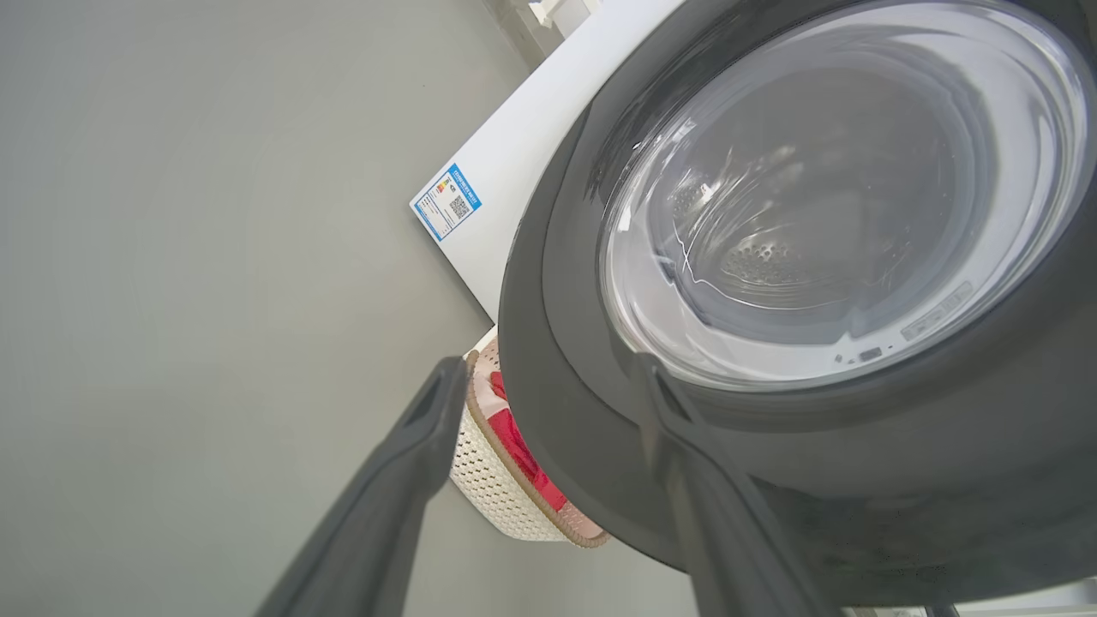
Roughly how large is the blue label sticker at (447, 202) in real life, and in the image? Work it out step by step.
True size ≈ 7.2 cm
Endpoints: (432, 185), (463, 221)
Apparent size = √((463 − 432)² + (221 − 185)²) = 48 px
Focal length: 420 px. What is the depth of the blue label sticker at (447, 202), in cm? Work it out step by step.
Depth = focal length × true size ÷ apparent size = 420 × 7.2 ÷ 48 = 63.0 cm
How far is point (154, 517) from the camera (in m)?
0.345
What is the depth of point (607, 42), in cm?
46.0
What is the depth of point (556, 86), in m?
0.497
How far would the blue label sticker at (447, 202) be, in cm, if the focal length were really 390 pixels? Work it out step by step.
Depth = focal length × true size ÷ apparent size = 390 × 7.2 ÷ 48 = 58.5 cm
